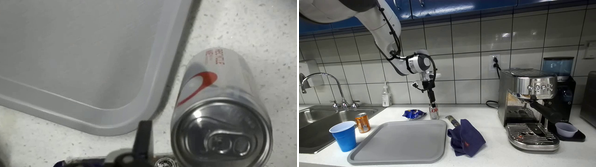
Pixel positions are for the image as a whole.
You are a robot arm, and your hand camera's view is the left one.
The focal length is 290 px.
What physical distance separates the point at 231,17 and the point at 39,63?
17.3cm

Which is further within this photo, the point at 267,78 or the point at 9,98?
the point at 9,98

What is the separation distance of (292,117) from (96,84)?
180mm

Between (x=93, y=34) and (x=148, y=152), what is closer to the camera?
(x=148, y=152)

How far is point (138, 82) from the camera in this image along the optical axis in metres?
0.259

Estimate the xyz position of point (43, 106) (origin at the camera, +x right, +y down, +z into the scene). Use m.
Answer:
(-0.096, 0.021, 0.273)

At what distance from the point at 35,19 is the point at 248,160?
8.11 inches

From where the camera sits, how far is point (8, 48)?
0.270 meters

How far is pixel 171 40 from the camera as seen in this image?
22.4 centimetres

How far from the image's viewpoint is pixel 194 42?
0.239 m

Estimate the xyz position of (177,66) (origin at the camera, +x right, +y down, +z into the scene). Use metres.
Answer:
(0.026, -0.015, 0.247)

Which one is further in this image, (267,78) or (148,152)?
(267,78)

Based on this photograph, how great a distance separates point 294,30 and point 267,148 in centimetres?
11.9

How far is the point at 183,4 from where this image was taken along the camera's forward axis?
0.213m

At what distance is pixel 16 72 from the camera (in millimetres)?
278

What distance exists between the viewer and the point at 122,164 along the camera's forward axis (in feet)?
0.359

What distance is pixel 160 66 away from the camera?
23.5 cm

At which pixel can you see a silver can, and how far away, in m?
(223, 112), 0.145 m
